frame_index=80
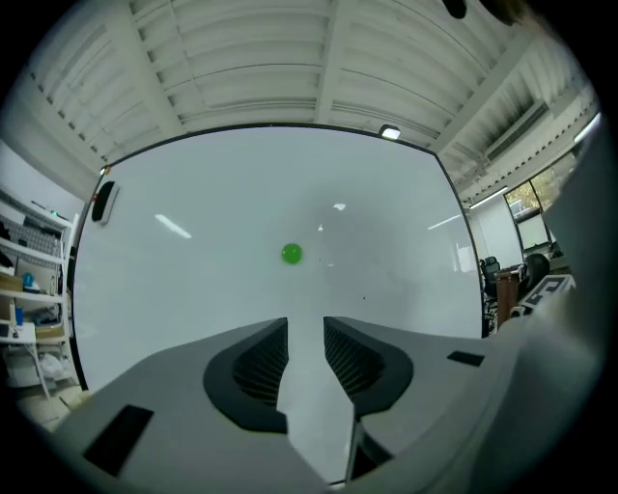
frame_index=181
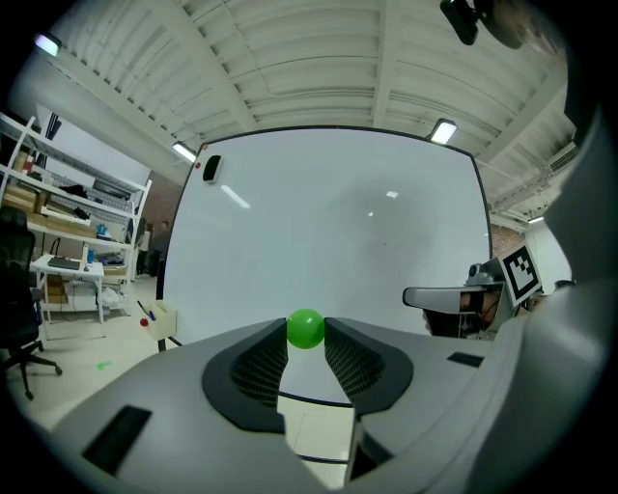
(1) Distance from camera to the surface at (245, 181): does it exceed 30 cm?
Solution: Yes
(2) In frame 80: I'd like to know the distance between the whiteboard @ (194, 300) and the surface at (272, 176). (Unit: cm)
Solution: ~24.8 cm
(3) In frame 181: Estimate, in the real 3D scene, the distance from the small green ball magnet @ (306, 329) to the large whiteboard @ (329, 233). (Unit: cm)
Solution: Just about 30.1 cm.
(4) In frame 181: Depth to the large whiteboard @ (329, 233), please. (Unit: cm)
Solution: About 37.9 cm.
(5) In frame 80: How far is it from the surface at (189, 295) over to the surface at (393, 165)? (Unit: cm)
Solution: Just about 50.7 cm.
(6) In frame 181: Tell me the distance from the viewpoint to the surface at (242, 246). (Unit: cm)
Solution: The surface at (242, 246) sits about 41.2 cm away.
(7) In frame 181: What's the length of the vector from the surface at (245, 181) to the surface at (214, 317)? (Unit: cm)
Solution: Looks like 46.0 cm.
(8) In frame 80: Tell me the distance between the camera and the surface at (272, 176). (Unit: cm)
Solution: The camera is 25.6 cm from the surface at (272, 176).
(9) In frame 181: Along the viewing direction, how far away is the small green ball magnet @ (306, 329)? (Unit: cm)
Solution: It's roughly 10.0 cm from the lens.
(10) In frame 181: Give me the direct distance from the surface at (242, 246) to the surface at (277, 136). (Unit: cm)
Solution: It comes to 42.3 cm.
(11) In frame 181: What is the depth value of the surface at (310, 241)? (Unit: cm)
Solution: It's about 38.3 cm away.
